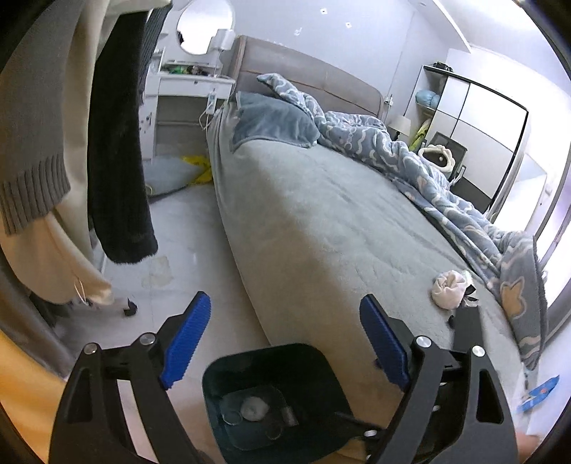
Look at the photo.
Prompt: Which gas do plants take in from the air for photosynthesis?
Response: Carbon dioxide

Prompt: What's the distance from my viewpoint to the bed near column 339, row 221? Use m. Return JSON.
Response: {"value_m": 0.449}

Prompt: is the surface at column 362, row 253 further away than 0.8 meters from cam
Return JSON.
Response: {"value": false}

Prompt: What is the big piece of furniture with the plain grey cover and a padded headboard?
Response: A bed

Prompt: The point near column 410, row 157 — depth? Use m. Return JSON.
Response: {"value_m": 0.813}

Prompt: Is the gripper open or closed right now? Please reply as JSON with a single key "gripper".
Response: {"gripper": "open"}

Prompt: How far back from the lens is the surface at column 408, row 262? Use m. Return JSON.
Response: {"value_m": 0.391}

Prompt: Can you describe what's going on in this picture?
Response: A gripper with blue-tipped fingers is reaching into a bedroom, above a black round container on the floor beside a large grey bed. Clothes or fabrics hang on the left, and a patterned blue and white cover lies along the far side of the bed. A white desk or vanity stands in the background.

